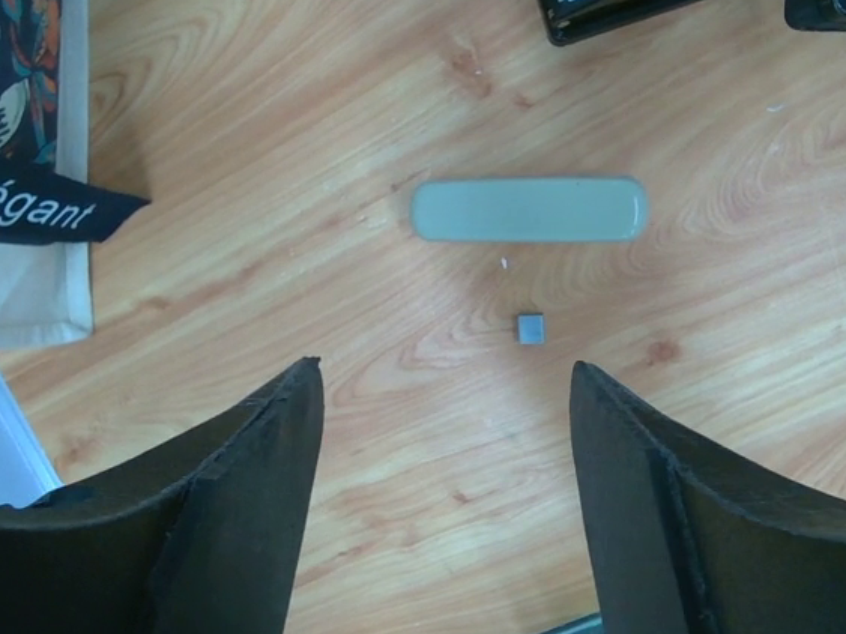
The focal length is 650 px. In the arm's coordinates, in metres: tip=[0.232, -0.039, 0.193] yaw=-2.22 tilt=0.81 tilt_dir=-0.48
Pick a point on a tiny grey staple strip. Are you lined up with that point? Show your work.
Tiny grey staple strip: at (532, 326)
Where the gripper would land if lowered vertically: (506, 295)
Error right in the picture ≈ 0.014 m
Error up in the picture ≈ -0.015 m
Picture right, in the arm's axes = (cos(yaw), sin(yaw)) = (cos(-2.22), sin(-2.22)) = (-0.605, -0.797)
Picture up, in the arm's axes = (-sin(yaw), cos(yaw)) = (0.797, -0.605)
Move = error right × picture right + error up × picture up = 0.014 × (-0.605, -0.797) + (-0.015) × (0.797, -0.605) = (-0.020, -0.002) m
New position = tip + move = (0.232, -0.039) + (-0.020, -0.002) = (0.212, -0.041) m
Length of the move = √((-0.020)² + (-0.002)²) = 0.02010 m
Lined up (within 0.02 m)? 0.02010 ≥ 0.02, so no
